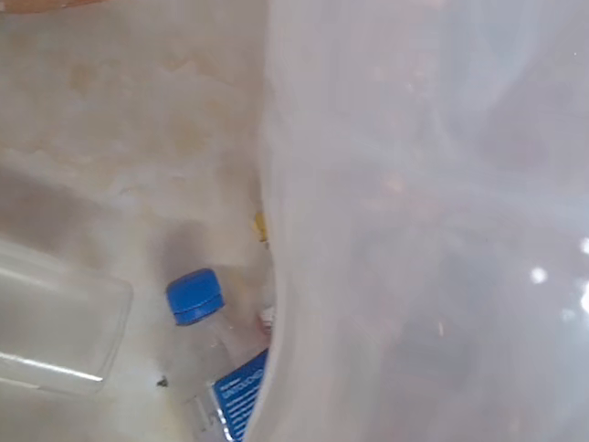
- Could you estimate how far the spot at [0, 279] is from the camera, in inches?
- Around 14 inches.
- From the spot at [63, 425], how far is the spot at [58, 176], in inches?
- Around 5 inches.
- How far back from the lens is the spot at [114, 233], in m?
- Around 0.39 meters.
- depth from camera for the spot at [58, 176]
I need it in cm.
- Around 37 centimeters.
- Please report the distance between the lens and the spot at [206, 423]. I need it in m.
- Around 0.40 meters.
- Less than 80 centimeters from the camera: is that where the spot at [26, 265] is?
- Yes.
